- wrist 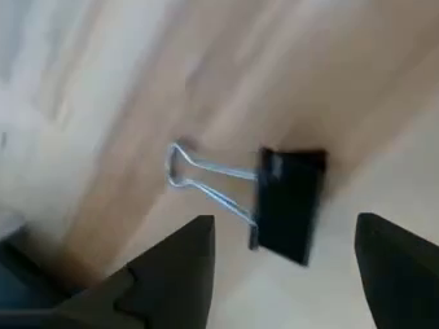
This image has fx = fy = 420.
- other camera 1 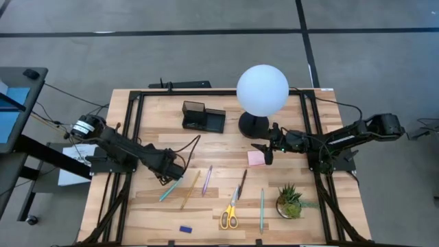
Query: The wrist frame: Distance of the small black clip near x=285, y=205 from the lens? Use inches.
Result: 5.1
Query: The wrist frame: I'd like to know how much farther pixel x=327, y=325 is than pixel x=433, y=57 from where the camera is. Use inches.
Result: 1.9
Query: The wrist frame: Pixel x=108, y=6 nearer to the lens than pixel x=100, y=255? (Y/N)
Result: Y
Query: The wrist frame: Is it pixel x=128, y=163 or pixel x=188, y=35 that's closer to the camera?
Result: pixel x=188, y=35
